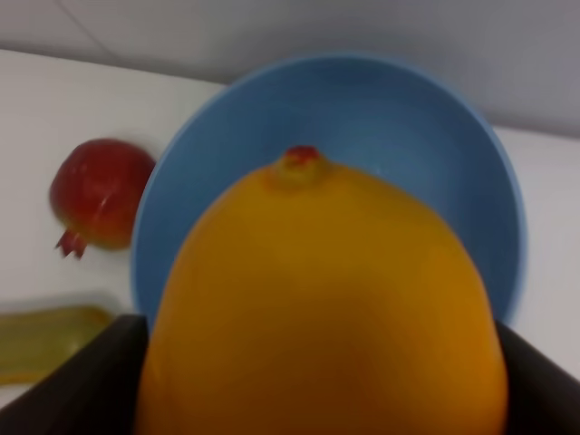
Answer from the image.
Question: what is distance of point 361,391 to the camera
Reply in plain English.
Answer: Looking through the camera, point 361,391 is about 8.7 centimetres away.

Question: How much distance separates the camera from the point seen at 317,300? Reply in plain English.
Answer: The range from the camera to the point seen at 317,300 is 9.3 centimetres.

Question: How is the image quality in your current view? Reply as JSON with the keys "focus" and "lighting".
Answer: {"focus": "blurry", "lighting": "dim"}

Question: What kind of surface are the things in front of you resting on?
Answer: A plain whitish surface

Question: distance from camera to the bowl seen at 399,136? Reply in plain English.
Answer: The camera is separated from the bowl seen at 399,136 by 35.5 centimetres.

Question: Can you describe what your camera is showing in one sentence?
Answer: A large, blurry orange-yellow object with a small red tip is close to my camera between dark gripper parts, in front of a round blue dish, with a red pomegranate-like fruit and a yellowish-green item to the left.

